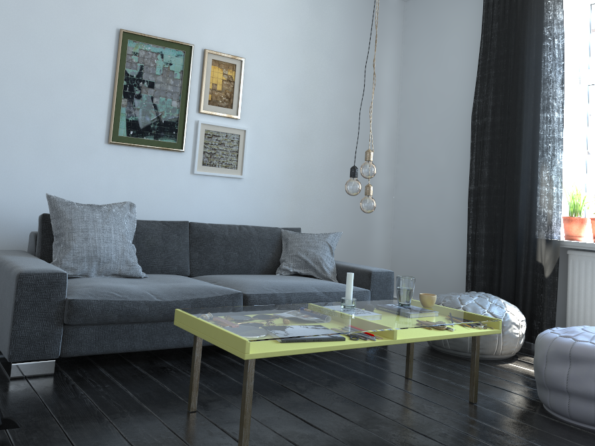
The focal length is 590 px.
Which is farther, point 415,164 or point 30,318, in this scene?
point 415,164

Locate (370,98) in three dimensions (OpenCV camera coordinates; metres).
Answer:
(0.68, -1.17, 5.38)

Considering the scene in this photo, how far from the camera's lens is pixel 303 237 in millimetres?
4331

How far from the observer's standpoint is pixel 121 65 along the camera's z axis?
404 cm

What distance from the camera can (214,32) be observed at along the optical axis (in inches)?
175

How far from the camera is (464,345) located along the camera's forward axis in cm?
372

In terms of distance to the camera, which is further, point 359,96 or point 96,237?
point 359,96

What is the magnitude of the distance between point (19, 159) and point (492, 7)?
3.69 meters

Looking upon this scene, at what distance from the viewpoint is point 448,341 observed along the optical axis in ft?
12.4

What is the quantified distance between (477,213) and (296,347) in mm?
2851

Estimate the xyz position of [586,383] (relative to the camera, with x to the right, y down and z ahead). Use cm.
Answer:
(125, 69, 259)

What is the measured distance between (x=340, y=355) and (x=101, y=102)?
2315mm

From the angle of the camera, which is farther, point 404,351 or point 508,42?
point 508,42

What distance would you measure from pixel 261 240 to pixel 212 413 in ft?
6.35

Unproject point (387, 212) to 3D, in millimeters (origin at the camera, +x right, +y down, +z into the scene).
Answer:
(851, -103, 5575)

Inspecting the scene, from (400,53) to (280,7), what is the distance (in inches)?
55.6

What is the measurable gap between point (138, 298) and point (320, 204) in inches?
92.8

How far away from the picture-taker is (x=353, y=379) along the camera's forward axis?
313cm

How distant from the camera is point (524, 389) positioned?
10.3ft

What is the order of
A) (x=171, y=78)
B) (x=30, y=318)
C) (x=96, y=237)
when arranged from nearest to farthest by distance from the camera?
(x=30, y=318), (x=96, y=237), (x=171, y=78)

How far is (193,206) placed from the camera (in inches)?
175

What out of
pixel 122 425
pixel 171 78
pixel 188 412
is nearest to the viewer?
pixel 122 425

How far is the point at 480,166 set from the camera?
181 inches
